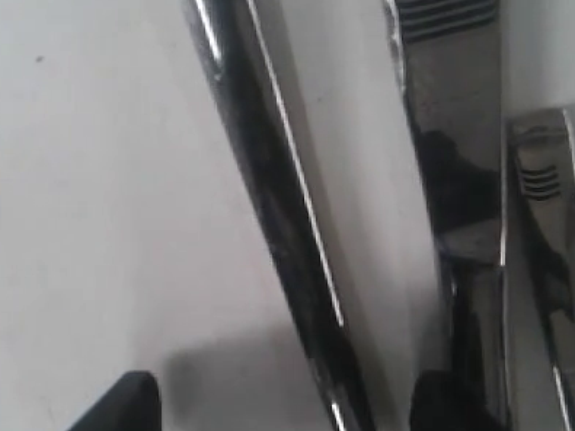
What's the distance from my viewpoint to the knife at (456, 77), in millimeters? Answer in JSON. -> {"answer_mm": 105}
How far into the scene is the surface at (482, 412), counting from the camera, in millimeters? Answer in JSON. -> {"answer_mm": 100}
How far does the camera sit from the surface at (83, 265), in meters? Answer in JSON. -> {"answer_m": 0.11}
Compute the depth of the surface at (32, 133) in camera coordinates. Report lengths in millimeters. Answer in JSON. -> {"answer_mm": 106}
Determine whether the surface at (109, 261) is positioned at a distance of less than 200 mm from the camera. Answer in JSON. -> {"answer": true}
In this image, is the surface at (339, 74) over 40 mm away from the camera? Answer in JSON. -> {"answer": true}
